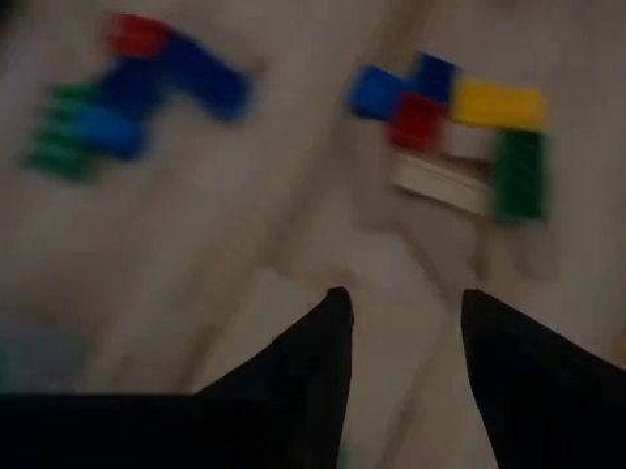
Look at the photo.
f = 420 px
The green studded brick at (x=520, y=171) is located 8 inches from the end effector's fingertips.
